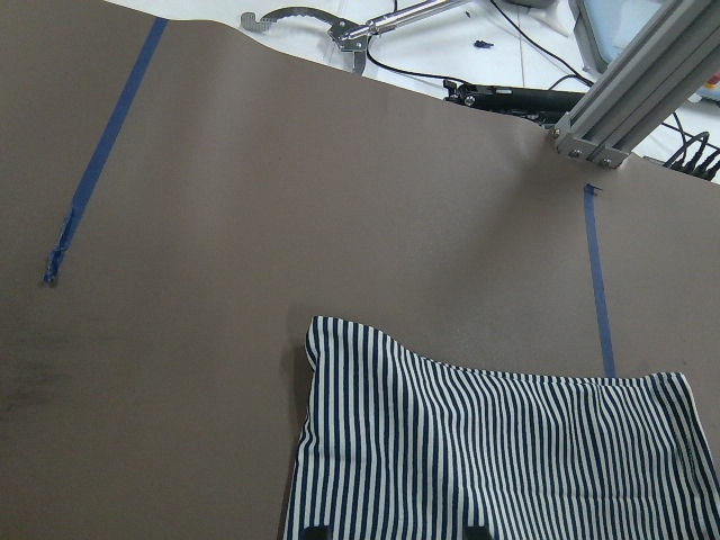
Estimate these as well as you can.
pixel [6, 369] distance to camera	11.5in
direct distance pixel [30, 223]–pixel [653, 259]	19.3in
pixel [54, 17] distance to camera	16.2in
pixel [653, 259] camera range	18.4in
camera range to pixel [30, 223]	13.1in
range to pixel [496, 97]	23.0in
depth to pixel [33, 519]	10.4in
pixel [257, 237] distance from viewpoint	14.6in
